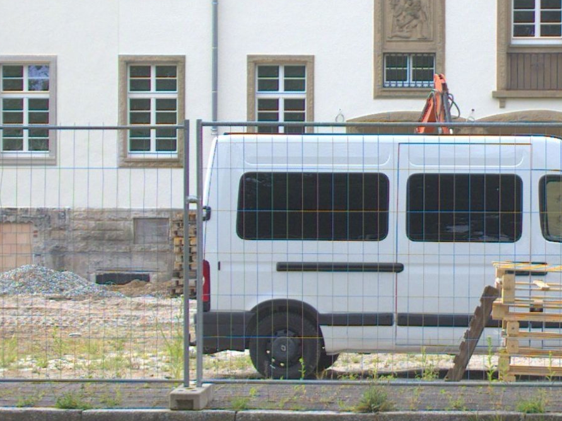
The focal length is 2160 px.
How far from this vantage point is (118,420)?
15.1 m

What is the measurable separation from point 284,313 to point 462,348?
180 centimetres

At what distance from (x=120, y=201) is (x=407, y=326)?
98.1 feet

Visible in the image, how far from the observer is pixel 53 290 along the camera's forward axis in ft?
136

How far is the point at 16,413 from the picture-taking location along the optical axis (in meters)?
15.1

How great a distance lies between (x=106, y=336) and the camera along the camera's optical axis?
29.0 meters

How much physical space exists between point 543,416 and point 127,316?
1925 centimetres

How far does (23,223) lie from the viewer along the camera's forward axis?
166 feet

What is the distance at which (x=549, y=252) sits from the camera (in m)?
20.5

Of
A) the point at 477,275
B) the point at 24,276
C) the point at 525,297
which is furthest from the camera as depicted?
the point at 24,276

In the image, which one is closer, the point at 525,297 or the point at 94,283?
the point at 525,297

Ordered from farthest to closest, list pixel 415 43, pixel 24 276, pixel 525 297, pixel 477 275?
pixel 415 43 > pixel 24 276 > pixel 477 275 > pixel 525 297

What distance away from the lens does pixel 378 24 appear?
49.3 m

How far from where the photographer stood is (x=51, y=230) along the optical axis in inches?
1986

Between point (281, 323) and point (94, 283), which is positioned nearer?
point (281, 323)

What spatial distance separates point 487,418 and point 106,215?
118 ft

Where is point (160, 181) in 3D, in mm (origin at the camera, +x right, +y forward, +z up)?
(-2773, 50010, 655)

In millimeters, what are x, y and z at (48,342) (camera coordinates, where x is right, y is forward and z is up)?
(-2974, 27923, -1689)

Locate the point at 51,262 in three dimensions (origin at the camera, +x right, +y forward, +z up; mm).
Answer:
(-4470, 42450, -1013)

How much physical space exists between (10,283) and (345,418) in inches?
1081

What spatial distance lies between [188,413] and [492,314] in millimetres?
6125

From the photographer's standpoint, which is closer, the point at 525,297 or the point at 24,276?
the point at 525,297

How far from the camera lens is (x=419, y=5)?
49.1 m
